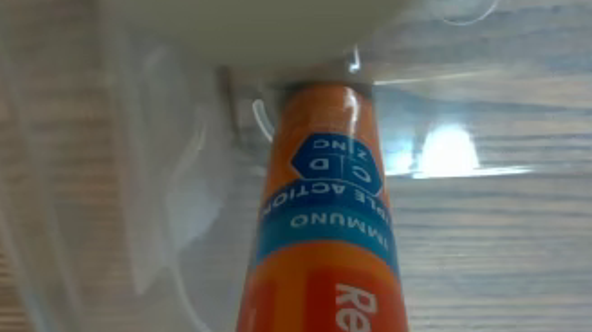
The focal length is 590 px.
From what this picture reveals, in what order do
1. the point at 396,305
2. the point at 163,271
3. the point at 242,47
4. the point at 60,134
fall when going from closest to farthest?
the point at 396,305, the point at 242,47, the point at 60,134, the point at 163,271

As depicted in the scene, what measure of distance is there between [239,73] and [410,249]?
79mm

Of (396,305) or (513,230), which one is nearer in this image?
(396,305)

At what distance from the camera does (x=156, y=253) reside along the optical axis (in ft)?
0.63

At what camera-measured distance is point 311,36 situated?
14.7cm

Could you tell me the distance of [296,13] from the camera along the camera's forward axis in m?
0.14

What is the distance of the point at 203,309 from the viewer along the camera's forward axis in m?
0.20

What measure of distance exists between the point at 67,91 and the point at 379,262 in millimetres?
113

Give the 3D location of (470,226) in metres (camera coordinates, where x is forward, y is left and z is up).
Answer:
(0.185, -0.056, -0.019)

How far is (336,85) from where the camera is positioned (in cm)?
15.8

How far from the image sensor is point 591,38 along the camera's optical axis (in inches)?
6.20

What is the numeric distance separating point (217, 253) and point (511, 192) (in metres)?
0.10

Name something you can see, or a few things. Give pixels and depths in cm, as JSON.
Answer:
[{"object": "orange tube", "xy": [323, 230], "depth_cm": 9.7}]

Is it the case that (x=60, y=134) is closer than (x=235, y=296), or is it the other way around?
(x=60, y=134)

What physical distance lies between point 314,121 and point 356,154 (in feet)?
0.05

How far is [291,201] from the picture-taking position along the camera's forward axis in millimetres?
107

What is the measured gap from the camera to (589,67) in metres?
0.16

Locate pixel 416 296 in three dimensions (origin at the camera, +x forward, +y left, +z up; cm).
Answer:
(19.8, -4.1, -4.4)
